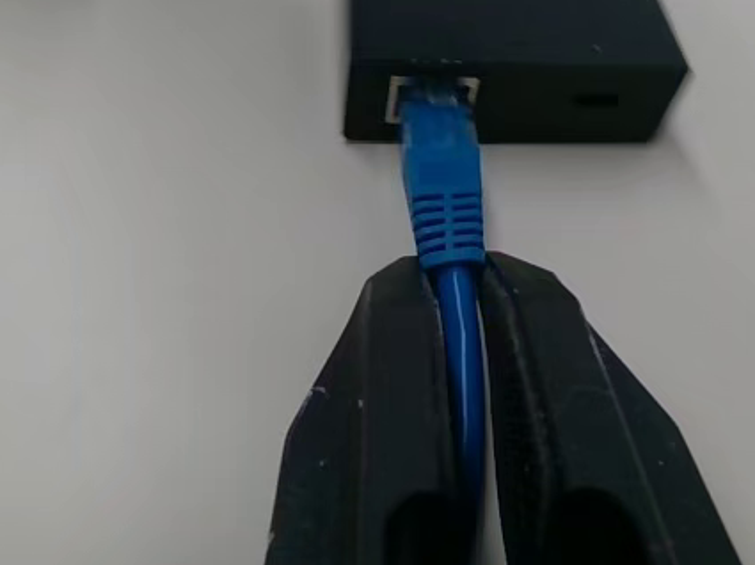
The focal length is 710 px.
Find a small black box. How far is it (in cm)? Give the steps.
Pixel: (565, 20)
Edge pixels: (351, 21), (671, 29)
Size in pixels = √((671 - 351)² + (29 - 21)²) = 320 px
Actual size ≈ 5.1 cm
Depth = focal length × actual size / size in pixels = 710 × 5.1 / 320 = 11.3 cm
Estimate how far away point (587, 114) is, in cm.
12.0
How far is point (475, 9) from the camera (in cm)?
11.2
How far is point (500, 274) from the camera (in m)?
0.084
